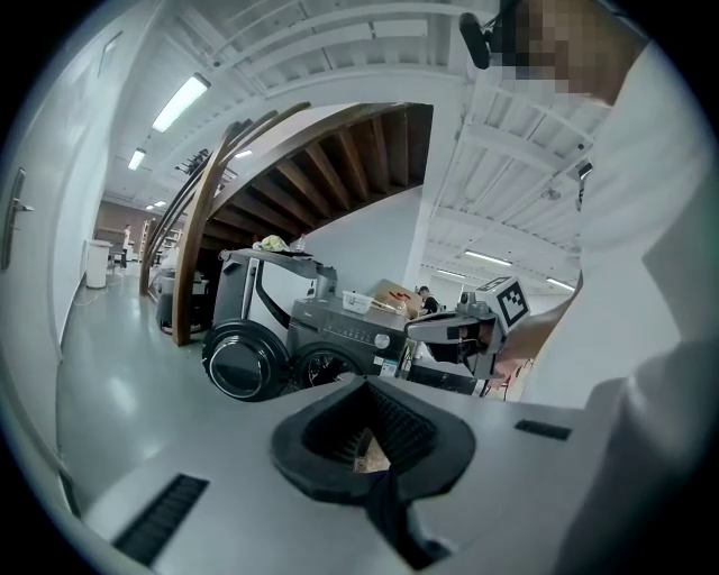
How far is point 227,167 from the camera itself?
1224 mm

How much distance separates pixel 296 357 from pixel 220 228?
1795 millimetres

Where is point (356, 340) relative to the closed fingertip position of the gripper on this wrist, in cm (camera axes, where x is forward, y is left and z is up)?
(64.4, 3.2, -18.0)

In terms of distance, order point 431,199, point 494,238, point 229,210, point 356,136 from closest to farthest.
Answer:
point 356,136
point 229,210
point 431,199
point 494,238

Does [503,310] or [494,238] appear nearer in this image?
[503,310]

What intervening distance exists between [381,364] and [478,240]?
11.453 feet

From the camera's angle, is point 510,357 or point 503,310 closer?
point 503,310

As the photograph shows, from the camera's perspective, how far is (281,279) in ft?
3.400

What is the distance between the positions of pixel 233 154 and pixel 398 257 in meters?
2.183

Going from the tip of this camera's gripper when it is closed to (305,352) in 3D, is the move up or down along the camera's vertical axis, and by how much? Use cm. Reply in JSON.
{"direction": "down", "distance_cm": 27.1}

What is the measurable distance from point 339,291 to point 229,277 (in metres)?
1.420

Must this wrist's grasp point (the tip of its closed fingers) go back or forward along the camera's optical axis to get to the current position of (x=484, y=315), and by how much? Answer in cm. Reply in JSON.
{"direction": "forward", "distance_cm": 9.5}

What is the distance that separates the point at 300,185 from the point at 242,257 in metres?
0.936

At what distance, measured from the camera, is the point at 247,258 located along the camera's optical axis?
3.300 ft

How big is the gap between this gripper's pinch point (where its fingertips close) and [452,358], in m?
0.208

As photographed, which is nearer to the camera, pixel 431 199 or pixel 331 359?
pixel 331 359

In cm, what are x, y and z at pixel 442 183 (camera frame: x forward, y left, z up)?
(163.5, -91.3, 121.6)

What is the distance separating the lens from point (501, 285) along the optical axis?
201 millimetres

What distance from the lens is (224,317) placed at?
1.019 metres

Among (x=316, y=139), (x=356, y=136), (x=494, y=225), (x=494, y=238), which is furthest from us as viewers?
(x=494, y=238)

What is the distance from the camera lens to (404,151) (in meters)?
1.365

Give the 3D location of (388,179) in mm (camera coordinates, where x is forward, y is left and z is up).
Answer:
(1818, -317, 1345)

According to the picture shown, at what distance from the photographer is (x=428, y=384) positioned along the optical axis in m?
1.055

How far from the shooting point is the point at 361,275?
7.311 ft

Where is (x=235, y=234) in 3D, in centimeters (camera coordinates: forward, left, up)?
(175.5, 156.8, 69.5)

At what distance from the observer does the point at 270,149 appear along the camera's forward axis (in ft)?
3.480

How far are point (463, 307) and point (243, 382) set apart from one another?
100.0 centimetres
